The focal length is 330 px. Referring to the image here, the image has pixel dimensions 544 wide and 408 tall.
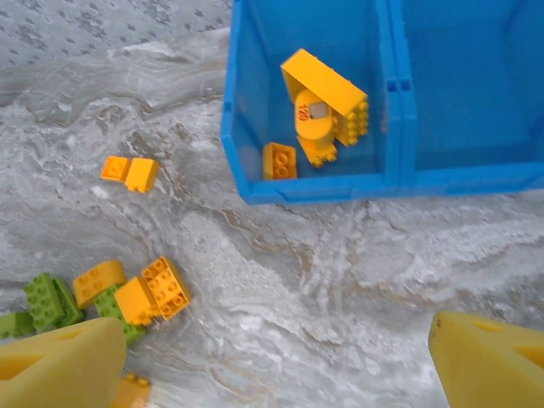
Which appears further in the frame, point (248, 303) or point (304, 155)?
point (304, 155)

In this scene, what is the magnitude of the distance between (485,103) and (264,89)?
0.249 metres

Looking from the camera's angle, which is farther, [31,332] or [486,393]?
[31,332]

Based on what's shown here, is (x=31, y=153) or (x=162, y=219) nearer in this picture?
(x=162, y=219)

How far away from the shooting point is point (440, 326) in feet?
0.290

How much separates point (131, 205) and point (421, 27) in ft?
1.388

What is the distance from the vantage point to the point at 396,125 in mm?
264

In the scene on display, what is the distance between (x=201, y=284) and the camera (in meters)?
0.371

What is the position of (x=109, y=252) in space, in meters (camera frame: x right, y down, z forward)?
(-0.205, 0.061, 0.413)

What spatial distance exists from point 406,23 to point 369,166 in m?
0.185

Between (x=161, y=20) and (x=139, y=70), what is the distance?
85 mm

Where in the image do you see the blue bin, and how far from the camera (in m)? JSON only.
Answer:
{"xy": [306, 191], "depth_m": 0.326}

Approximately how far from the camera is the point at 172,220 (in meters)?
0.407

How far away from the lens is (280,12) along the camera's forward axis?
1.273ft

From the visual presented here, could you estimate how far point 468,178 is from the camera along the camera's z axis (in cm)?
28.8

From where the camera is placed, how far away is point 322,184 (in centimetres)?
31.8

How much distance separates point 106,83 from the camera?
1.682ft

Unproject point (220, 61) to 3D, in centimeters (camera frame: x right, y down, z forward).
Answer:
(-7.5, -20.4, 47.2)
